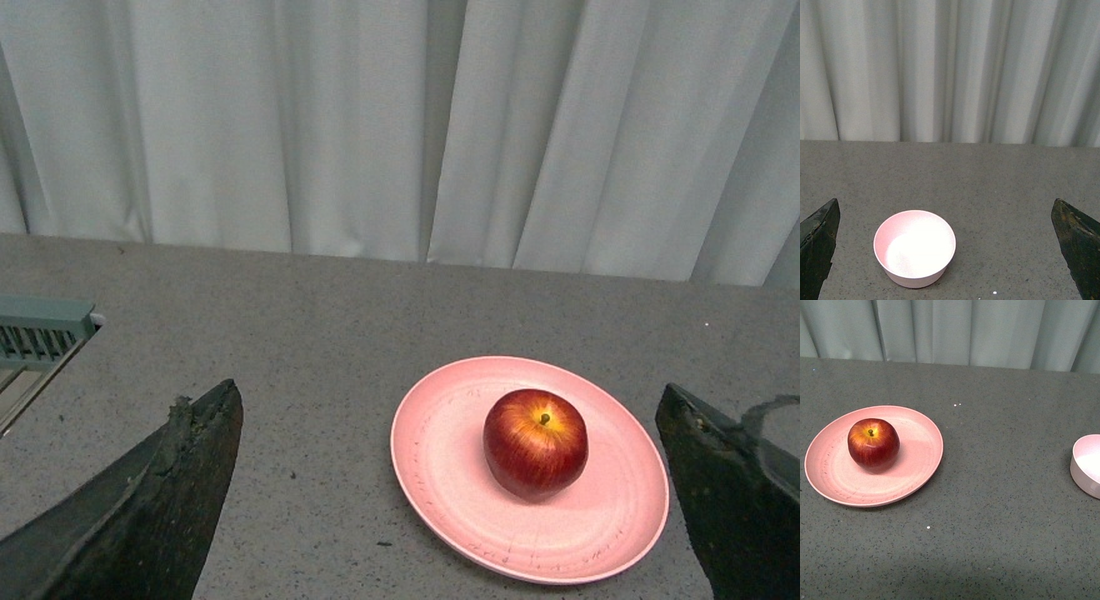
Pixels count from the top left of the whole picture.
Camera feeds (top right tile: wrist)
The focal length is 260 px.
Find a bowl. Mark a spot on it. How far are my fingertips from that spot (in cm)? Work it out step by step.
Where the fingertips would meet: pixel (939, 204), depth ≈ 10.0 cm
Bowl: pixel (914, 247), depth ≈ 42.4 cm
Ahead = object depth - fingertip depth = 42.4 - 10.0 = 32.4 cm
Right of the fingertips ≈ -1.6 cm
Down from the fingertips ≈ 14.3 cm
Distance = √(ahead² + right² + down²) = √(32.4² + (-1.6)² + 14.3²) = 35.5 cm
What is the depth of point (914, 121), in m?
0.716
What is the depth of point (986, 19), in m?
0.576
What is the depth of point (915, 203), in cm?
51.7
